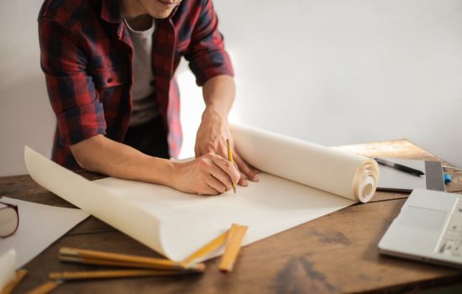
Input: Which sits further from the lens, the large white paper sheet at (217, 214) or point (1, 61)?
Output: Looks like point (1, 61).
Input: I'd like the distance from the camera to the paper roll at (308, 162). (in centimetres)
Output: The depth is 142 cm.
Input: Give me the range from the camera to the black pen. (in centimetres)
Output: Close to 146 cm.
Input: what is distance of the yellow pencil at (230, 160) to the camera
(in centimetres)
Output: Approximately 146 cm.
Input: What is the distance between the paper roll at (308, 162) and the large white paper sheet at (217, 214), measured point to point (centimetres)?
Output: Around 22 cm, point to point.
